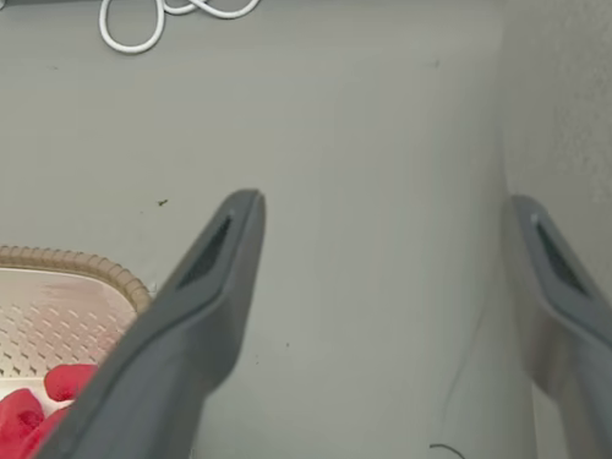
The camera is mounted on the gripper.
the point at (563, 192) distance to camera ... 23.5 centimetres.
estimated 3D distance, the point at (424, 328) to the point at (563, 192) ... 24.0 centimetres.
distance the point at (201, 203) to the point at (410, 56) ... 27.2 centimetres.
